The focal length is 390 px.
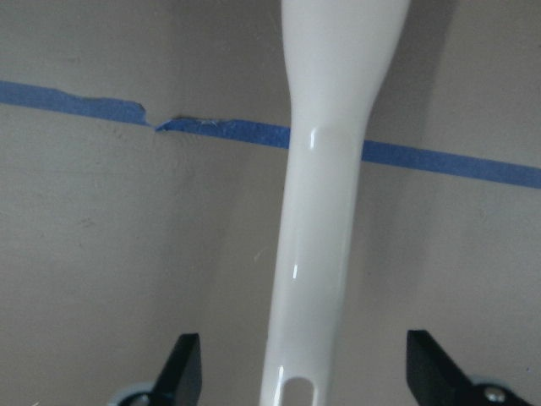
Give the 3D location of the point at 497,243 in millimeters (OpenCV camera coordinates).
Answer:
(113, 19, 196)

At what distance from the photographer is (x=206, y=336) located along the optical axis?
0.731 ft

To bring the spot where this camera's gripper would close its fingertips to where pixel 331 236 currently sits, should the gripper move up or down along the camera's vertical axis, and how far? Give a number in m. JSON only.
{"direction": "up", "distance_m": 0.048}

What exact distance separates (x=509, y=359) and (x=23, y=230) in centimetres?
27.5

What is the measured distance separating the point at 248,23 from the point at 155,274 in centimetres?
13.1

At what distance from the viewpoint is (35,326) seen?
0.728ft

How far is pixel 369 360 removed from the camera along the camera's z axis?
0.228 metres

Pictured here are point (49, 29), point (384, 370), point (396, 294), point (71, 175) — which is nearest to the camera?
point (49, 29)

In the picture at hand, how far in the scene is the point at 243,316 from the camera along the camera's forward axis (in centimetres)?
21.7

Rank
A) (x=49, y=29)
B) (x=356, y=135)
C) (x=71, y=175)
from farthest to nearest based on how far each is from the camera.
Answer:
1. (x=71, y=175)
2. (x=49, y=29)
3. (x=356, y=135)

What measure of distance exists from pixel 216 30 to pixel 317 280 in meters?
0.108

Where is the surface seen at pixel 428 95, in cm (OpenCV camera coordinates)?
(6.7, -4.7, 16.7)

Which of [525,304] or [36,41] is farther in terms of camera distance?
[525,304]

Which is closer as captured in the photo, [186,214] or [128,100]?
[128,100]

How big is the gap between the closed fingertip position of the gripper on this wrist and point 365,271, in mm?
61

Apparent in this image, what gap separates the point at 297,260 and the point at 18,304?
0.584ft

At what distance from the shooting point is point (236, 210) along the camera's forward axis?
19.1cm

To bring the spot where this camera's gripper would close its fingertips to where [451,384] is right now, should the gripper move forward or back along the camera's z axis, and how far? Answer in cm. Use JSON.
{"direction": "back", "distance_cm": 4.9}

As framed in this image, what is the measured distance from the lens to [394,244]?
197mm

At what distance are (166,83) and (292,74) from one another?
0.072m

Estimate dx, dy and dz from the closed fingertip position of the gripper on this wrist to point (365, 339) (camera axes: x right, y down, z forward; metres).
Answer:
(0.041, 0.019, 0.061)

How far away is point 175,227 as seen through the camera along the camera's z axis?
0.196 metres

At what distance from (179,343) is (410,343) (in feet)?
0.277

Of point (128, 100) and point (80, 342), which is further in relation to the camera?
point (80, 342)

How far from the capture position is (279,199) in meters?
0.189

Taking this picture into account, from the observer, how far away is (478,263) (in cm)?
20.0

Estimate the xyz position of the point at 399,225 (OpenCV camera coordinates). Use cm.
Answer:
(6.3, 1.0, 19.2)
